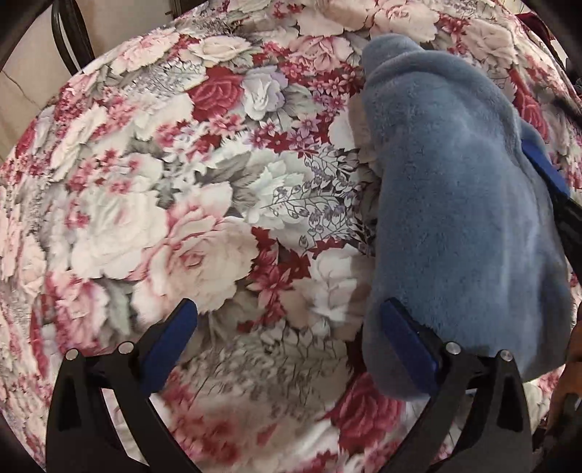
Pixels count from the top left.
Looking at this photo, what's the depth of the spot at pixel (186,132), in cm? 16.0 cm.
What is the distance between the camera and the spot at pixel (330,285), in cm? The spot at pixel (330,285) sits about 13.8 cm away.
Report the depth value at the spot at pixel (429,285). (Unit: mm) Looks like 81 mm.
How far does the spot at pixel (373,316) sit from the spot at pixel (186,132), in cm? It's about 19.2 cm.
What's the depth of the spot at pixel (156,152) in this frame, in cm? The camera is 15.3 cm from the spot at pixel (156,152).
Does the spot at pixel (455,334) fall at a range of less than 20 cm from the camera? yes
